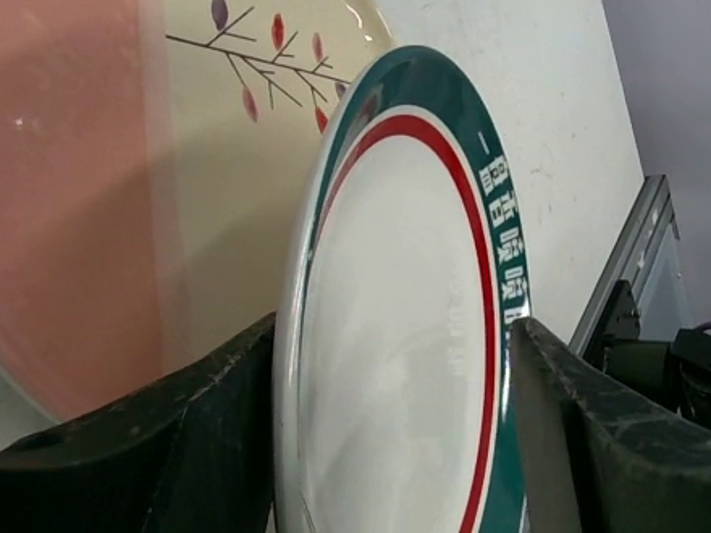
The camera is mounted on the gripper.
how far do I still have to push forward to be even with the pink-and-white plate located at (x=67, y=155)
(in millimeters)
55 mm
